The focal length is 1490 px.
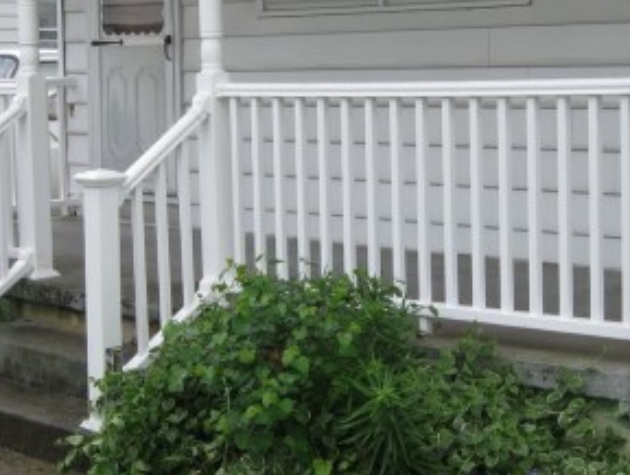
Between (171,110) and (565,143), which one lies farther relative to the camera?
(171,110)

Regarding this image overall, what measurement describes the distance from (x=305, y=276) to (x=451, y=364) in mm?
744

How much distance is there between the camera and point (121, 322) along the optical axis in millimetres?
6376

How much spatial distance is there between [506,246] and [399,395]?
2.10ft

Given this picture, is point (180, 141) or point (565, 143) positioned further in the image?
point (180, 141)

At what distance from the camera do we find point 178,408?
18.1 feet

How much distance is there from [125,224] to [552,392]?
15.8 feet

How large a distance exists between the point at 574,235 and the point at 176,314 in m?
1.91

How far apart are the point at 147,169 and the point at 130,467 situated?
1236mm

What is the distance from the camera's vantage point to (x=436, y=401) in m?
4.87

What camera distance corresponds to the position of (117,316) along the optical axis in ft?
20.1

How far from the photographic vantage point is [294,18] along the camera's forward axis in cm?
817

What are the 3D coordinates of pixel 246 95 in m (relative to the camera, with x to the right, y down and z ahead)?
(-0.28, -0.58, 6.10)

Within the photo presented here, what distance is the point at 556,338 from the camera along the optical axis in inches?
217

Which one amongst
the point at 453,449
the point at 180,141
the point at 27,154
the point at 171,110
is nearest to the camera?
the point at 453,449

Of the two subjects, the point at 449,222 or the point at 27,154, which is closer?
the point at 449,222

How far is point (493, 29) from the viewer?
7200 mm

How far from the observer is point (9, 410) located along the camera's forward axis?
21.2 ft

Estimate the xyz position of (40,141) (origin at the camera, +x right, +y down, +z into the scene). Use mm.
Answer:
(-1352, -477, 7422)

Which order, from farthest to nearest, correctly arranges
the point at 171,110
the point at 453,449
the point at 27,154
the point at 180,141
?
1. the point at 171,110
2. the point at 27,154
3. the point at 180,141
4. the point at 453,449

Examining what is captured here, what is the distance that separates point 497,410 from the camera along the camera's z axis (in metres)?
4.89

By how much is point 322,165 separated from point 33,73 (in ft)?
7.43

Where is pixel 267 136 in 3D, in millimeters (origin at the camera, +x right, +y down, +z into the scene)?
(-271, -582, 8620)
